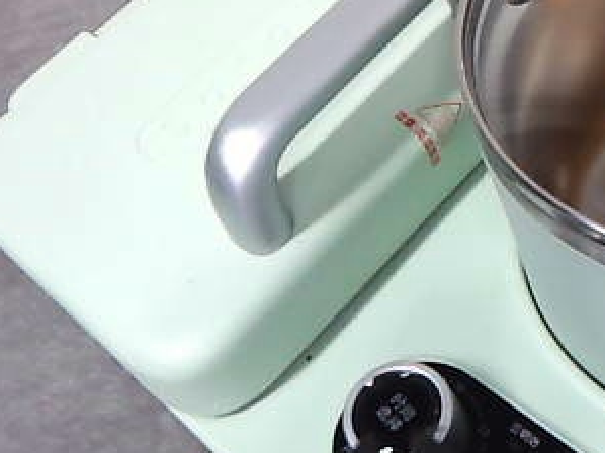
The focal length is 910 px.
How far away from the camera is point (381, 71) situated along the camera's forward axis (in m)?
0.302

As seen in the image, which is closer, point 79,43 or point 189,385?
point 189,385

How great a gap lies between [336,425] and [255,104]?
10.0 centimetres

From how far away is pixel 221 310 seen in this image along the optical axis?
0.283m

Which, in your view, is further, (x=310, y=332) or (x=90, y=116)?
(x=90, y=116)

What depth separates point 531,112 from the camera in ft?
0.851

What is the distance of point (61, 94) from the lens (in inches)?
14.75

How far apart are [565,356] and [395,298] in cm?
6.1

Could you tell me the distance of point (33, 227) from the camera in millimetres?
334

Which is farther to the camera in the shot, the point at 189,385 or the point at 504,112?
the point at 189,385

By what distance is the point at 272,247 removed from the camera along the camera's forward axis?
284mm

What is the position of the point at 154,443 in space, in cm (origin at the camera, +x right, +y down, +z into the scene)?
(-5.9, 8.7, 37.2)

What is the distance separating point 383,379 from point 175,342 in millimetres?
66

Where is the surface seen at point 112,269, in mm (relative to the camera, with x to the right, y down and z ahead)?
(-62, 14, 308)

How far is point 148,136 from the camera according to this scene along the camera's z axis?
34.0 centimetres

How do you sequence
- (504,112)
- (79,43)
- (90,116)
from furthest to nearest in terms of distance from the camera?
1. (79,43)
2. (90,116)
3. (504,112)

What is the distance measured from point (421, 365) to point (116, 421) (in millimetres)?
171

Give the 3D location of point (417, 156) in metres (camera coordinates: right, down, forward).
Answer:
(0.038, -0.023, 0.297)

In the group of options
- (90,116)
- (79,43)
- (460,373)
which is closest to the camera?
(460,373)

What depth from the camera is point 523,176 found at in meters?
0.208

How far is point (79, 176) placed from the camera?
1.118 feet

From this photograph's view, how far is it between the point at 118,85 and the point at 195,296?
0.373 ft
